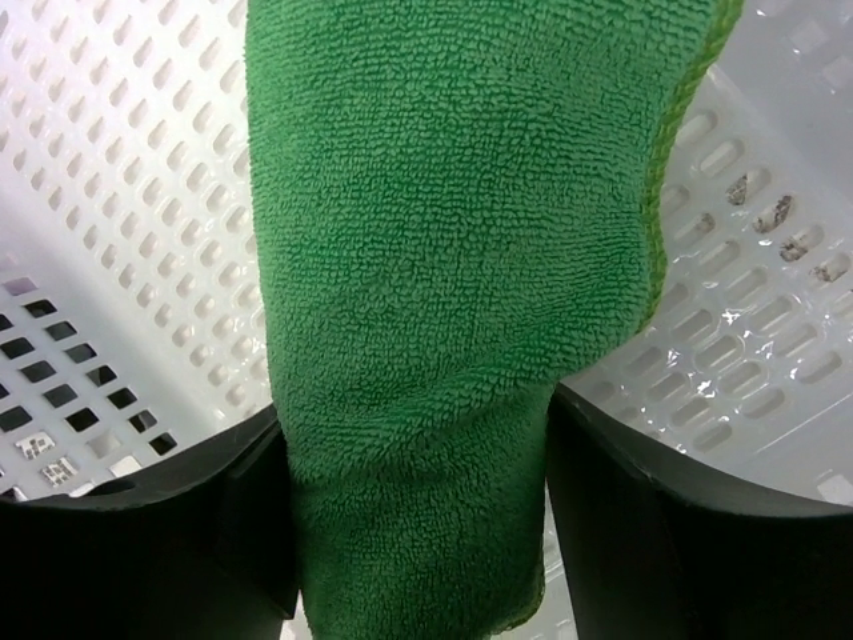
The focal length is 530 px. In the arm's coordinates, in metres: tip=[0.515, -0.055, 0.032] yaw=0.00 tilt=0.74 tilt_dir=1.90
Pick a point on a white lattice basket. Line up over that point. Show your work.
White lattice basket: pixel (135, 359)
Going straight down, the gripper lands at: (432, 391)
Offset right in the image ≈ -0.137 m
Offset up in the image ≈ -0.007 m (measured parallel to the ground, though from here the point appears above the landing spot)
Image right, in the arm's axes = (cos(yaw), sin(yaw)) = (cos(0.00), sin(0.00)) = (1.000, 0.000)
Image up, in the arm's axes = (-sin(yaw), cos(yaw)) = (0.000, 1.000)
Move = offset right * image right + offset up * image up = -0.137 * (1.000, 0.000) + (-0.007) * (0.000, 1.000) = (-0.137, -0.007) m
New position = tip + move = (0.515, -0.055) + (-0.137, -0.007) = (0.378, -0.062) m
Distance to move = sqrt((-0.137)^2 + (-0.007)^2) = 0.137 m
Already lined up (within 0.02 m)? 0.137 >= 0.02, so no
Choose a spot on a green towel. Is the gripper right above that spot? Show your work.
Green towel: pixel (460, 154)
Going straight down, the gripper lands at: (432, 391)
Offset right in the image ≈ 0.022 m
Offset up in the image ≈ 0.057 m
Image right, in the arm's axes = (cos(yaw), sin(yaw)) = (cos(0.00), sin(0.00)) = (1.000, 0.000)
Image up, in the arm's axes = (-sin(yaw), cos(yaw)) = (0.000, 1.000)
Move = offset right * image right + offset up * image up = 0.022 * (1.000, 0.000) + 0.057 * (0.000, 1.000) = (0.022, 0.057) m
New position = tip + move = (0.515, -0.055) + (0.022, 0.057) = (0.537, 0.002) m
Distance to move = sqrt(0.022^2 + 0.057^2) = 0.061 m
Lined up (within 0.02 m)? 0.061 >= 0.02, so no
